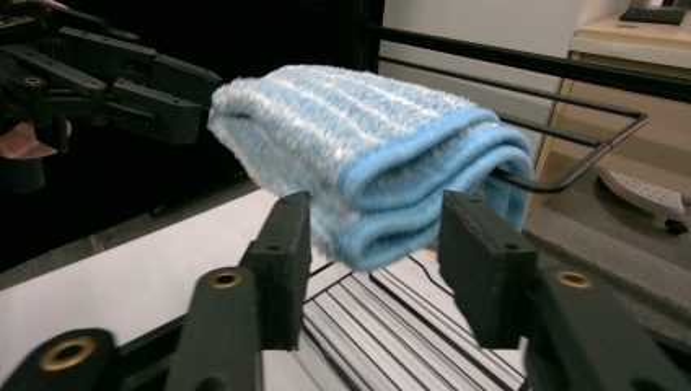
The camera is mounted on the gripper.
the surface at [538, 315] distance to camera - 6.4 centimeters.
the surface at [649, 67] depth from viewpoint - 99.0 centimeters.
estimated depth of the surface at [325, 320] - 39.1 centimeters.
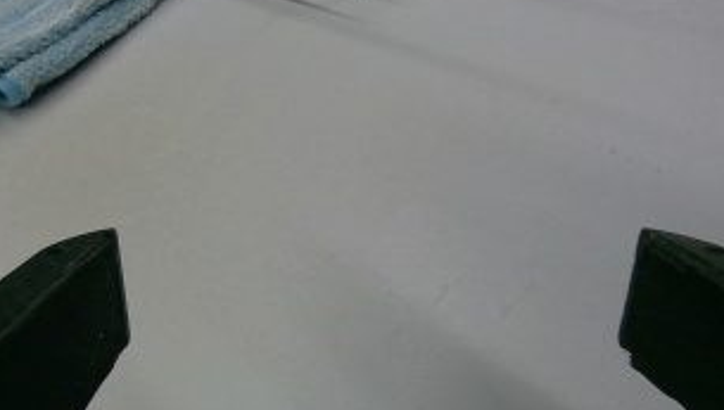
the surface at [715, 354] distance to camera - 7.6 centimeters.
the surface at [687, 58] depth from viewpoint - 21.3 centimeters.
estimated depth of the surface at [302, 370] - 15.2 centimeters.
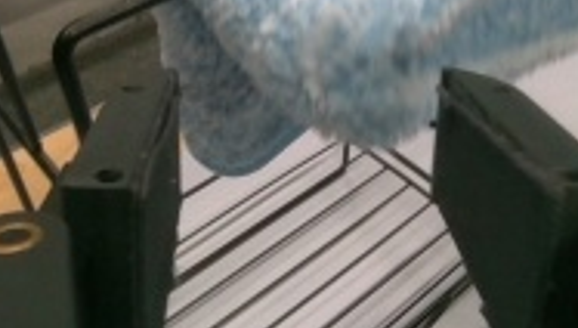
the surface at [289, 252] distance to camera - 41.3 centimeters.
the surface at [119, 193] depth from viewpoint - 7.2 centimeters.
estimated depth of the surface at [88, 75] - 149.8 centimeters.
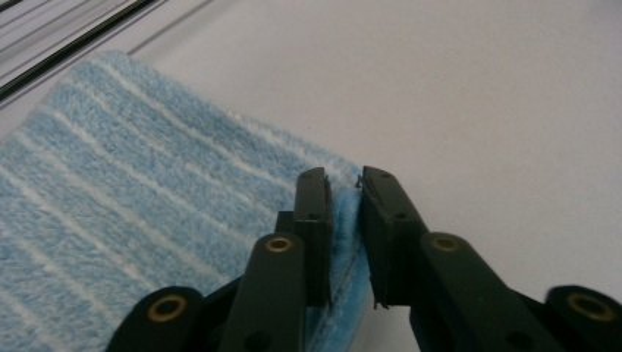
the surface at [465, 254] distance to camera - 6.5 centimeters.
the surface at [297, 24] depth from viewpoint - 18.4 centimeters.
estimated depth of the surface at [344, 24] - 18.4 centimeters.
